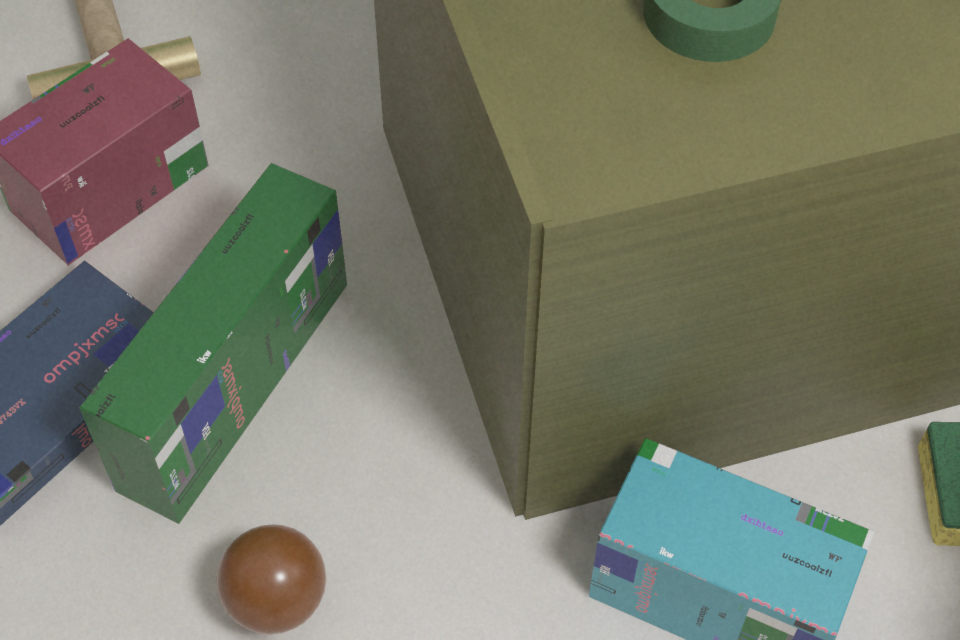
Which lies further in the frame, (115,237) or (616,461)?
(115,237)

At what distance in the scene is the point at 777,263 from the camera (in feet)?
2.251

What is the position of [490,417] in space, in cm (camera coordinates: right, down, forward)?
(0.6, 5.5, 83.6)

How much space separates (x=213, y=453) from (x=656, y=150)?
0.333m

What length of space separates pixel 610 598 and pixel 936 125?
30.5 centimetres

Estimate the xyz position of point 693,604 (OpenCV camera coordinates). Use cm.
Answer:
(10.8, 14.4, 75.6)

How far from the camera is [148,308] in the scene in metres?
0.882

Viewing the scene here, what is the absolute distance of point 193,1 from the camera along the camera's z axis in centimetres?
105.7

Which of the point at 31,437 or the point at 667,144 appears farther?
the point at 31,437

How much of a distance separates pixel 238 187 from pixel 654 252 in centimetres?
39.5

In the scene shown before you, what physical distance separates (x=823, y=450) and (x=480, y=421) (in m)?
0.198

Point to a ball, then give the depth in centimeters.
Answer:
[271,579], 75.4 centimeters

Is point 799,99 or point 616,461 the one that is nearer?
point 799,99

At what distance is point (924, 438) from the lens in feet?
2.769

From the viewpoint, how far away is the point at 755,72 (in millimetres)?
660

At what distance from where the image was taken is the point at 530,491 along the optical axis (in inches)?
31.69

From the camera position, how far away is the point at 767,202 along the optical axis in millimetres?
643

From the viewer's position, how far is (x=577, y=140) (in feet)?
2.093
